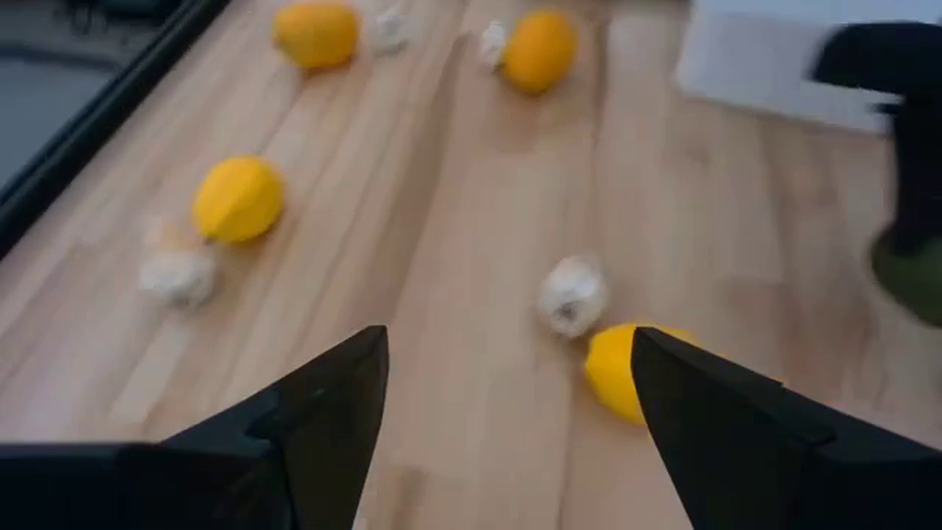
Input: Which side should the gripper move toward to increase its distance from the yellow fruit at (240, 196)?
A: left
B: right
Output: B
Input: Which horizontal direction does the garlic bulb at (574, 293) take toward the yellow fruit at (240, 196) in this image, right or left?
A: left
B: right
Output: A
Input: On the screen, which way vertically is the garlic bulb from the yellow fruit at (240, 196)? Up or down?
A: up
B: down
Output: B
